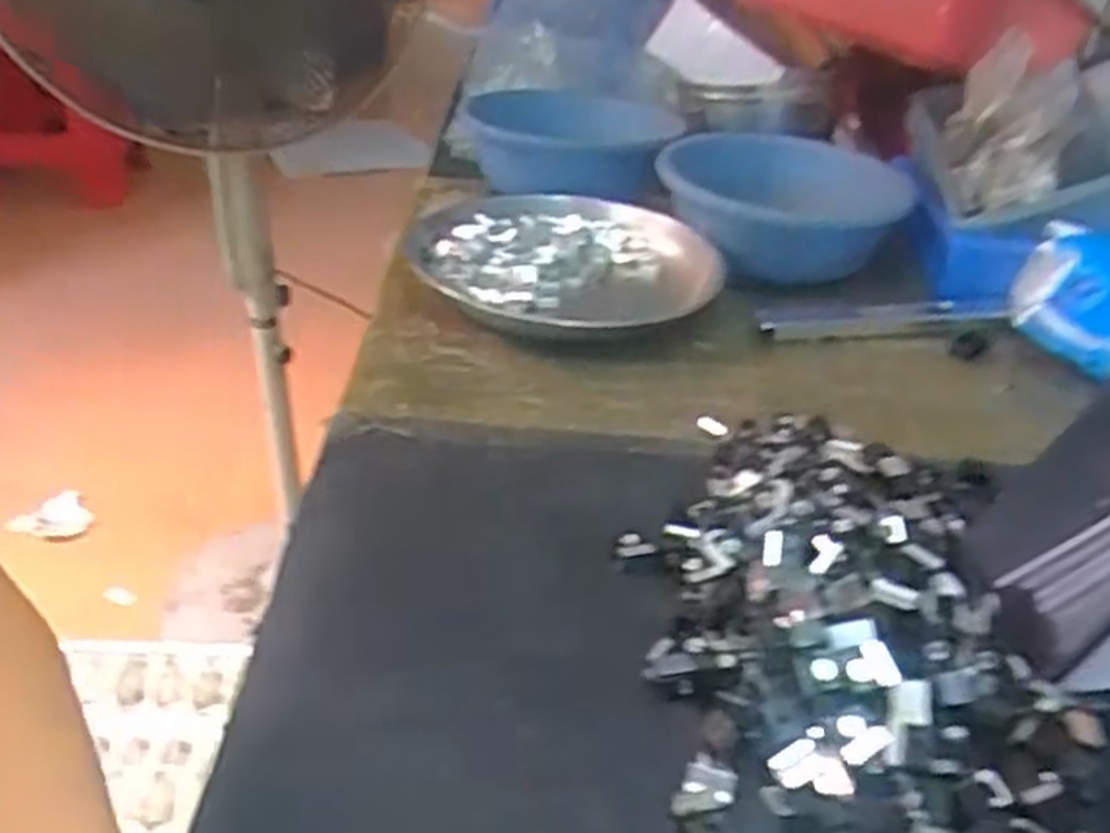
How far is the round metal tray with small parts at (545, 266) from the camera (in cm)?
75.6
